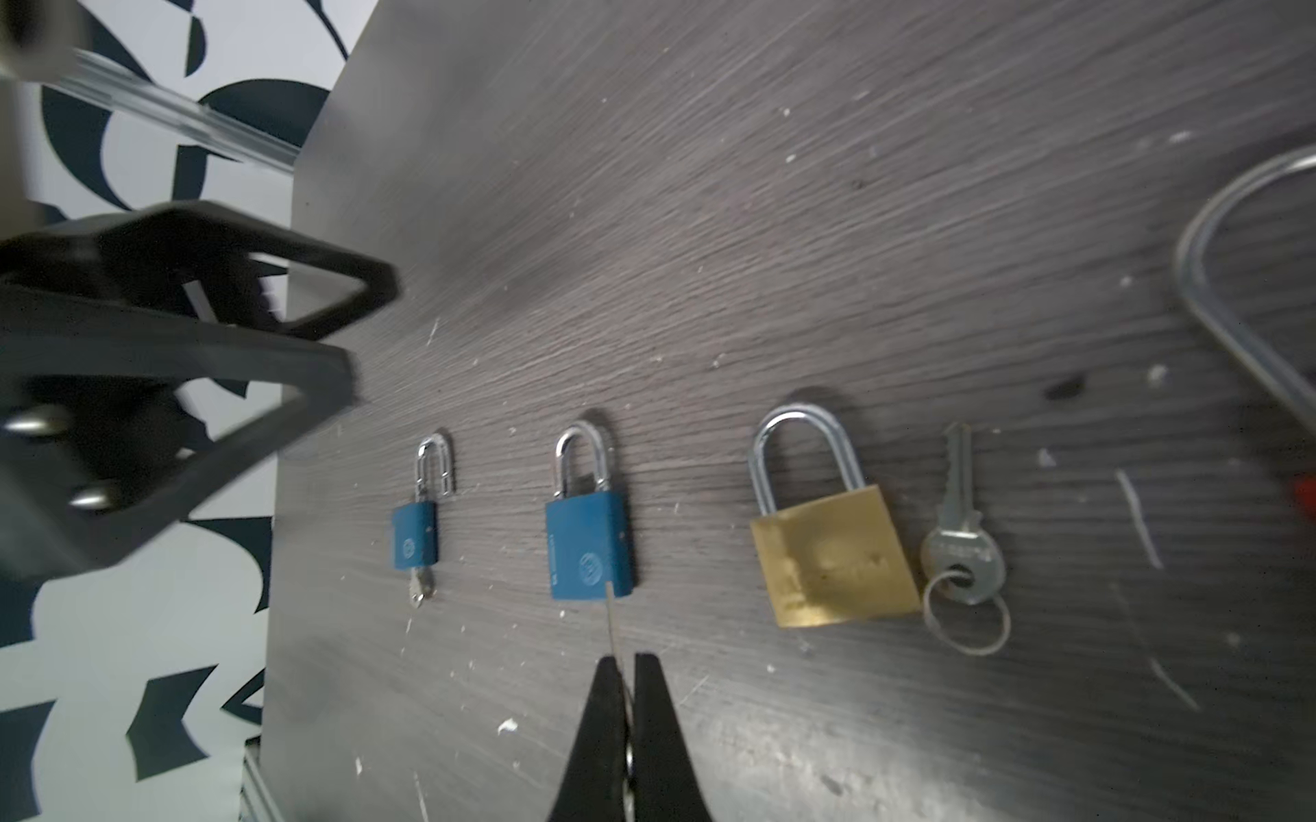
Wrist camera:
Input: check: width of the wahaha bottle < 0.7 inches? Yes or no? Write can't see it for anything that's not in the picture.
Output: can't see it
Input: Would the brass padlock go between two walls 0.7 inches apart? Yes or no? Write can't see it for anything that's not in the picture.
Output: No.
Input: Give the pixel coordinates of a small key. Write can't see it for anything that's not in the picture.
Output: x=419, y=590
